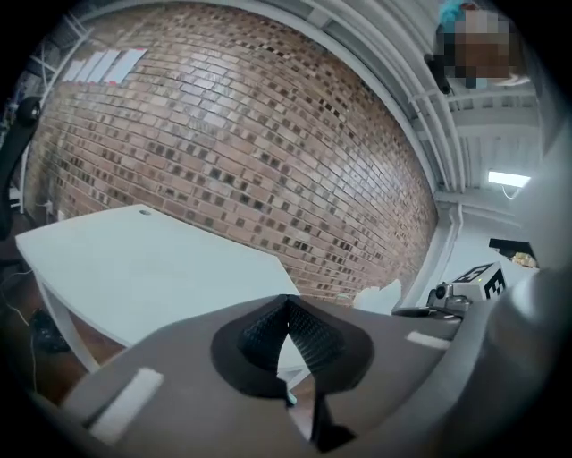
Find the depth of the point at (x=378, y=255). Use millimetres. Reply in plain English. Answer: The camera is separated from the point at (x=378, y=255) by 1188mm.
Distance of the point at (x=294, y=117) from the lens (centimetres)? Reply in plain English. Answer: Seen from the camera, the point at (x=294, y=117) lies at a depth of 64.4cm.
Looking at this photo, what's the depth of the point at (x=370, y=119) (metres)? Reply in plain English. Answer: From where the picture was taken, the point at (x=370, y=119) is about 0.816m away.
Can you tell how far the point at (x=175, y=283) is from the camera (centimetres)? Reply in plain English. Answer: In camera coordinates, the point at (x=175, y=283) has a depth of 25.1cm.
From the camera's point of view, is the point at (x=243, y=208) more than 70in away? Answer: no
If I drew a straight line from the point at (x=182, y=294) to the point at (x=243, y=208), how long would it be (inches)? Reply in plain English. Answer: Taking depth into account, the point at (x=182, y=294) and the point at (x=243, y=208) are 20.2in apart.
